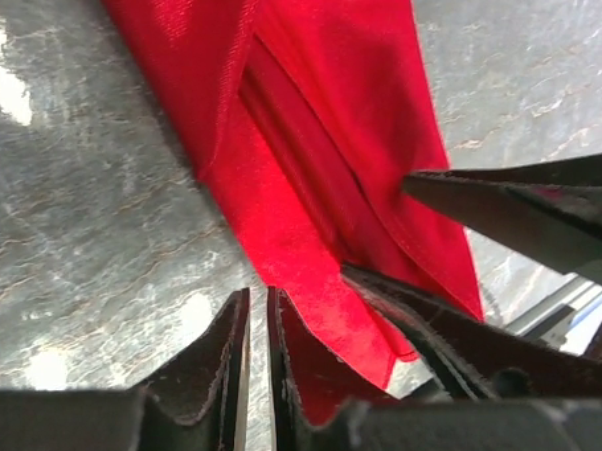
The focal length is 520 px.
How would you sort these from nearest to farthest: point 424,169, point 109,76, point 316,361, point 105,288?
1. point 316,361
2. point 109,76
3. point 105,288
4. point 424,169

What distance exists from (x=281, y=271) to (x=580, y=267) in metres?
0.097

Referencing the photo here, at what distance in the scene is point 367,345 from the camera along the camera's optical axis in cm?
22.8

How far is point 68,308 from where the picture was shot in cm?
13.6

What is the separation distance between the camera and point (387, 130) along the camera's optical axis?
0.184 meters

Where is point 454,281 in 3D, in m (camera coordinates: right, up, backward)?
(0.066, -0.024, -0.229)

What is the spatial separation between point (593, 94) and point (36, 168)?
1.152 feet

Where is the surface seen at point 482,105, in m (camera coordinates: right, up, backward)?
(0.085, 0.057, -0.252)

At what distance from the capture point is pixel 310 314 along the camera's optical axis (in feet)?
0.645

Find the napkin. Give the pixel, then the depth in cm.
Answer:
[295,90], 15.3 cm

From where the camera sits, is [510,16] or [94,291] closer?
[94,291]

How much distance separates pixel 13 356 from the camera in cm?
12.9

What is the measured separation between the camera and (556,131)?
33.2 cm

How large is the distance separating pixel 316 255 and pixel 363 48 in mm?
71

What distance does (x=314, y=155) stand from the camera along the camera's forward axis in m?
0.160

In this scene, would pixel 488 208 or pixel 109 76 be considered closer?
pixel 109 76

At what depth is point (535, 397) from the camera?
4.48 inches
